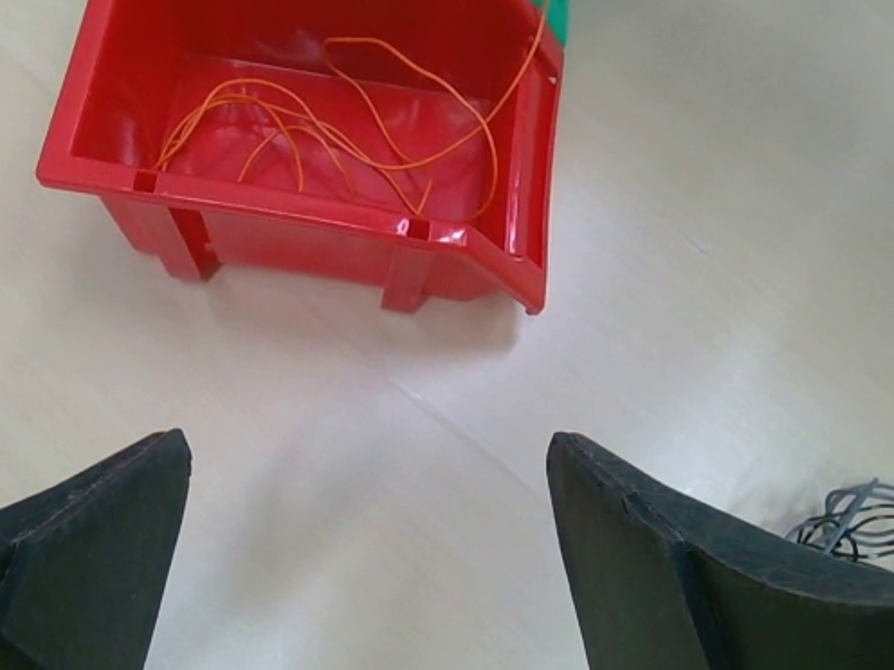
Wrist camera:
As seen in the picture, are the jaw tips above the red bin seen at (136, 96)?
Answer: No.
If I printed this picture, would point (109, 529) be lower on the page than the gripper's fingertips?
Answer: Yes.
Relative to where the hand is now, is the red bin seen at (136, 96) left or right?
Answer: Left!
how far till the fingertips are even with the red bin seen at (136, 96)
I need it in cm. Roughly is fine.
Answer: 16 cm from the fingertips.
